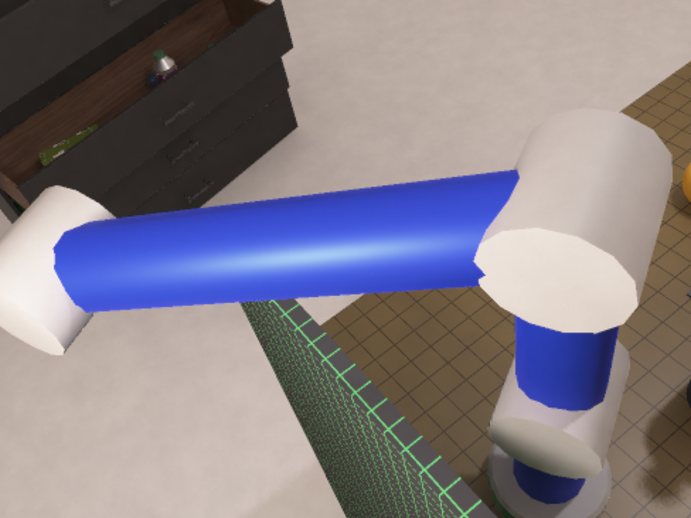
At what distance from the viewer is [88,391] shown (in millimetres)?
1784

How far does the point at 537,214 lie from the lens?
0.371m

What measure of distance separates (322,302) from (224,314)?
27.5 cm

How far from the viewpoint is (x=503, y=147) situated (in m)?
2.095

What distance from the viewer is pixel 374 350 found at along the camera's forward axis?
87.4cm

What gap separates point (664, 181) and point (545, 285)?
93mm

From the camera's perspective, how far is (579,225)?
14.17 inches

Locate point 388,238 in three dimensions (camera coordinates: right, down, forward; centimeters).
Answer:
(2.6, -1.3, 41.9)

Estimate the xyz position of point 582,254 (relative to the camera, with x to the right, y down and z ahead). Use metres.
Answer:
(0.125, -0.003, 0.364)

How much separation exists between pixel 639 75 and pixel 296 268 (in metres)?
2.081

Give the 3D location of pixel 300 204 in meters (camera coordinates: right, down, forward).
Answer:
(-0.030, -0.036, 0.450)

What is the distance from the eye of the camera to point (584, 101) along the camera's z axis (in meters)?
2.164

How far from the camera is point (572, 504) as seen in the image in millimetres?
681

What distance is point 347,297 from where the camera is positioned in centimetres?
183.5

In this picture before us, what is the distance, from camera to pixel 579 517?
0.673m
